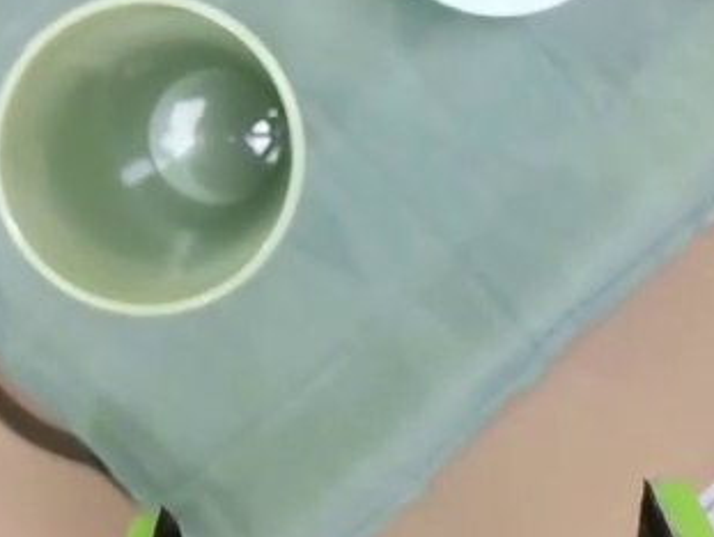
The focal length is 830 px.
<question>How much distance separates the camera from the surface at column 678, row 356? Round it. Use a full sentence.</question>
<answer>From where the picture was taken, the surface at column 678, row 356 is about 16 in away.</answer>
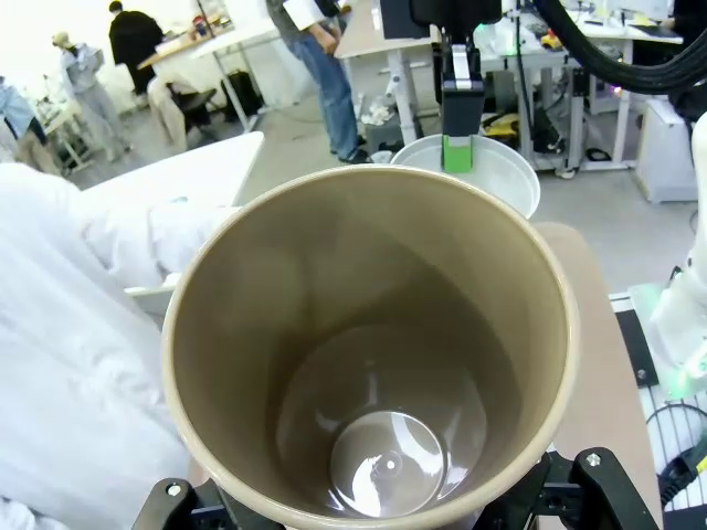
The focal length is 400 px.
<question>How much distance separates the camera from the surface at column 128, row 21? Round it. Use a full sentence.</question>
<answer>From where the picture was taken, the surface at column 128, row 21 is about 122 in away.</answer>
